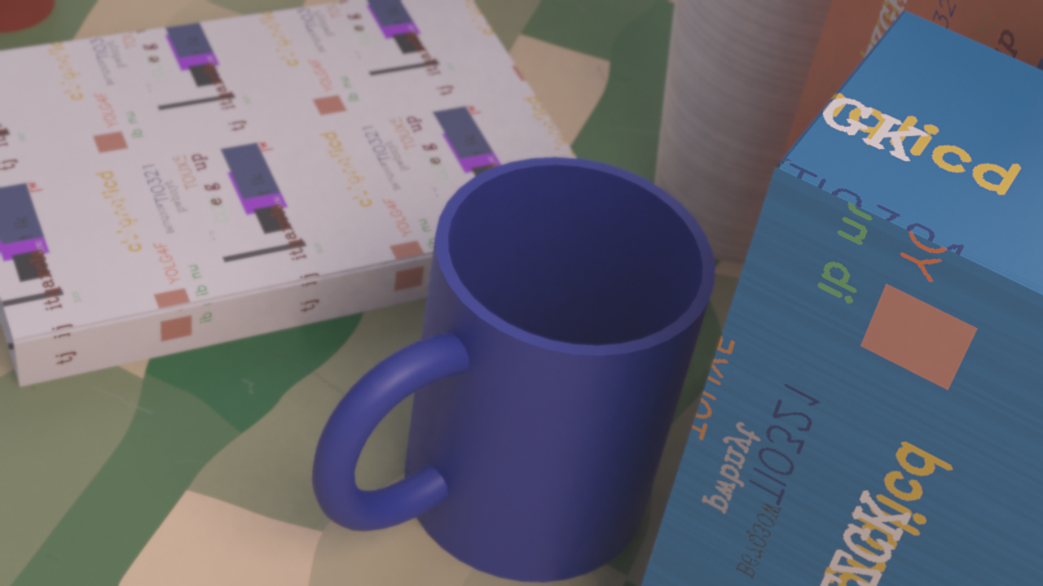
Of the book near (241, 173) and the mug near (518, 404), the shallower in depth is the mug.
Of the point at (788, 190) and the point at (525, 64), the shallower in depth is the point at (788, 190).
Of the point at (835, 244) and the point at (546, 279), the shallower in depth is the point at (835, 244).
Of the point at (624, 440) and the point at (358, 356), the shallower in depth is the point at (624, 440).
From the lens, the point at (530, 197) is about 16.1 inches away.
